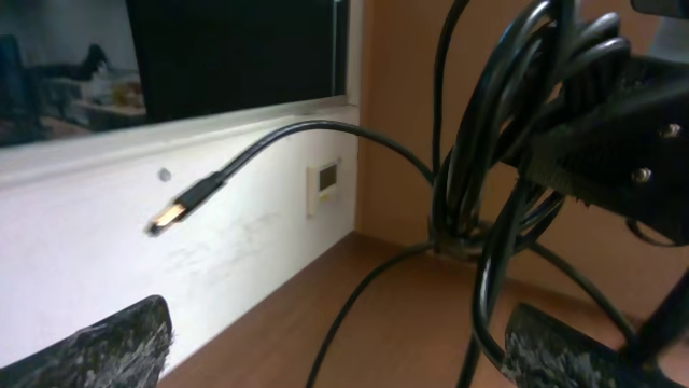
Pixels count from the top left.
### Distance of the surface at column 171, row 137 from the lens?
0.510 m

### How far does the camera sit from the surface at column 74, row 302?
0.424 m

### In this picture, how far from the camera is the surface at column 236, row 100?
0.682 m

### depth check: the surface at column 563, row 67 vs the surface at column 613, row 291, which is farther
the surface at column 613, row 291

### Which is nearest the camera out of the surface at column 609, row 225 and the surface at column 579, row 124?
the surface at column 579, row 124

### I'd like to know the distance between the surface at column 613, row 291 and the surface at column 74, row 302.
0.971 m

